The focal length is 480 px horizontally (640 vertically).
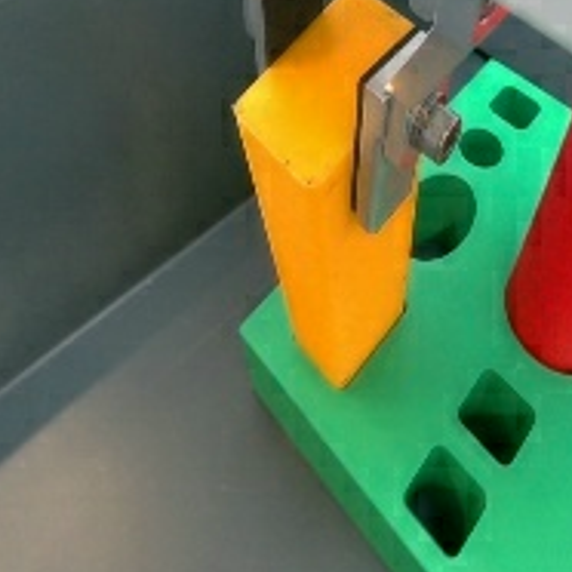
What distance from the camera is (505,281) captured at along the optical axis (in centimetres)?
24.5

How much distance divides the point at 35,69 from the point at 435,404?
23.1 cm

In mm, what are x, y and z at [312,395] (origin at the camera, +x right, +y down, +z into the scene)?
(13, 38, 228)

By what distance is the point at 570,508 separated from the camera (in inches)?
7.80

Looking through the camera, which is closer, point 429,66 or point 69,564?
point 429,66

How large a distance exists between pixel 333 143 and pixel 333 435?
0.12 metres

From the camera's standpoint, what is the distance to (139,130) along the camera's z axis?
0.28 m

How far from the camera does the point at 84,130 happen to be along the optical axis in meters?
0.27

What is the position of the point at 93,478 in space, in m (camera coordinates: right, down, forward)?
(-0.104, 0.078, 0.271)

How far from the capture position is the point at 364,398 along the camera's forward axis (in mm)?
225

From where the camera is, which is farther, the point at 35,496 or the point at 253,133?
the point at 35,496

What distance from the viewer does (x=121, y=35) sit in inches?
10.11

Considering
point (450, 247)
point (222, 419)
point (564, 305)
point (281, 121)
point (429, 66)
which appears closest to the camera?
point (429, 66)

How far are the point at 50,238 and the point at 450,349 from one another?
22.4cm

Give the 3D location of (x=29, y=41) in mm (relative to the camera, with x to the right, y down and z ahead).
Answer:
(-126, -90, 235)

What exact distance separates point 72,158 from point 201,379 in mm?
119

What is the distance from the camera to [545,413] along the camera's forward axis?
0.21 meters

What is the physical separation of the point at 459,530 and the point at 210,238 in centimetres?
20.3

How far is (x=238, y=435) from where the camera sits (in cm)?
27.5

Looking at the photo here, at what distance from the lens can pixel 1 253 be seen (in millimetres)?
268

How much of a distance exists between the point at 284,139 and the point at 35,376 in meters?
0.23

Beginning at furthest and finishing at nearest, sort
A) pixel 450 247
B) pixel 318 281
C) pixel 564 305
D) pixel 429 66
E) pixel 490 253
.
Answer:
pixel 450 247
pixel 490 253
pixel 564 305
pixel 318 281
pixel 429 66

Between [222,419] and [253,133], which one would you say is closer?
[253,133]
